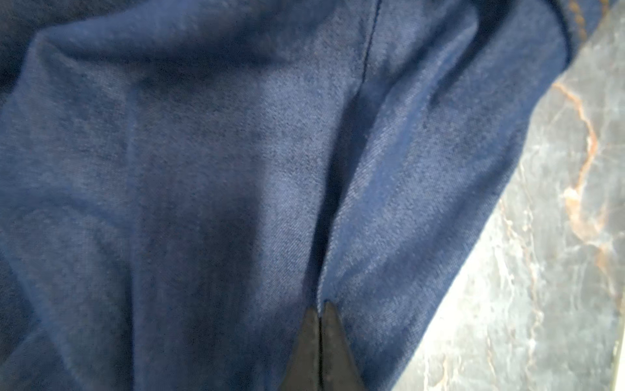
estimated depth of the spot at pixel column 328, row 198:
4.0in
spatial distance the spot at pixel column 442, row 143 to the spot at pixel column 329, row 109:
2.1in
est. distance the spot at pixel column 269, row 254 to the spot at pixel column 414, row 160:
3.1in
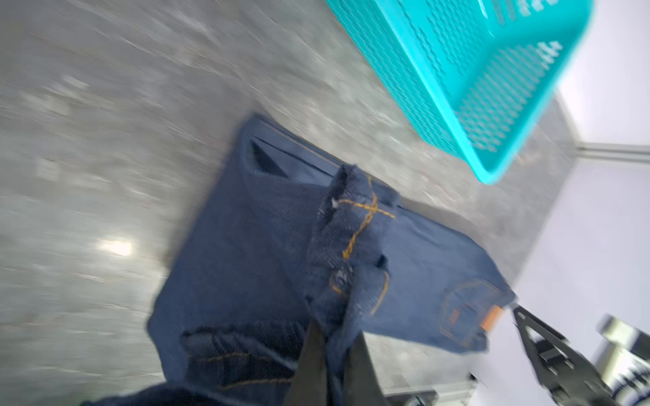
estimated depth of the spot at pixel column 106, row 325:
9.0in
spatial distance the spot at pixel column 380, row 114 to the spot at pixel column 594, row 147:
30.4in
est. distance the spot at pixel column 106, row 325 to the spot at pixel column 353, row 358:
11.3in
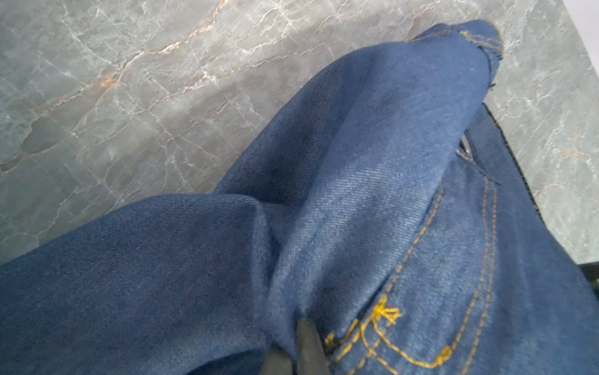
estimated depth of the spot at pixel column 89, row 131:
6.1in
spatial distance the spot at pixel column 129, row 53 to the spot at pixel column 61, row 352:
6.4in
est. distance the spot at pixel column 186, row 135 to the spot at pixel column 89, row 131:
2.2in
